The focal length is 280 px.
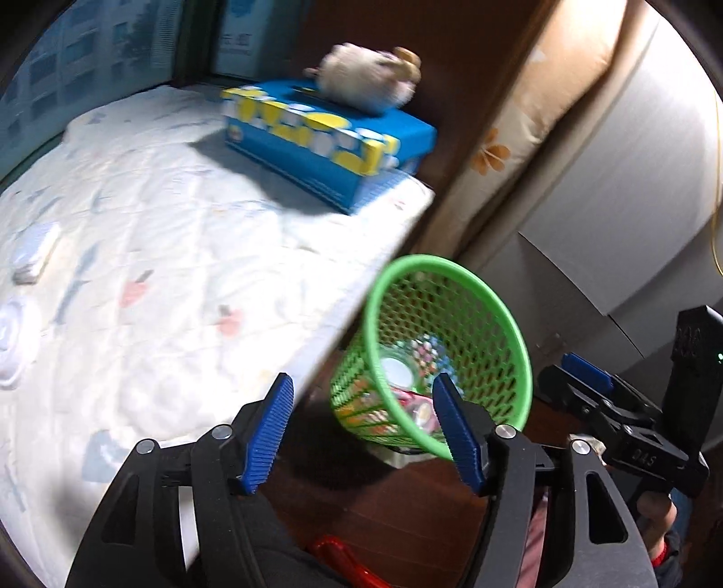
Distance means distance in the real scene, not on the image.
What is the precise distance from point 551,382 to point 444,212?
690 millimetres

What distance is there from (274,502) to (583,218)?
0.992 meters

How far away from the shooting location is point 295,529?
0.528 m

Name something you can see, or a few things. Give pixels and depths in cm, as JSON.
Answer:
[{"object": "blue tissue box", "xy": [326, 140], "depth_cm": 21.5}, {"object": "plush toy", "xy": [366, 81], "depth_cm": 20.5}]

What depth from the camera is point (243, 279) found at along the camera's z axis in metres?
0.203

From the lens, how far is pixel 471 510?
0.675 meters

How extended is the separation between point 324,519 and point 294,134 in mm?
794

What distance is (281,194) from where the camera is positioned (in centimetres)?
26.8

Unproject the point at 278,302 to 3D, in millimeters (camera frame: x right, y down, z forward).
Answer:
(-61, -4, 201)

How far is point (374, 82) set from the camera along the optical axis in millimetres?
204

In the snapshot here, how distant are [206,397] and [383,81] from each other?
30.4cm

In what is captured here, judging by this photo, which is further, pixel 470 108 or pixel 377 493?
pixel 377 493

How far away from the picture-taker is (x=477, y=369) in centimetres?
42.9

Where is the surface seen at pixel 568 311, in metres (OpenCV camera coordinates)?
(0.578, 0.010, 0.618)

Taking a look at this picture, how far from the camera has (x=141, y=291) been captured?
0.559ft

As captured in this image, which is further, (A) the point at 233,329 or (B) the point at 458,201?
(B) the point at 458,201

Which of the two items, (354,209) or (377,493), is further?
(377,493)

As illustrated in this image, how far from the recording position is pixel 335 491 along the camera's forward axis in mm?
617
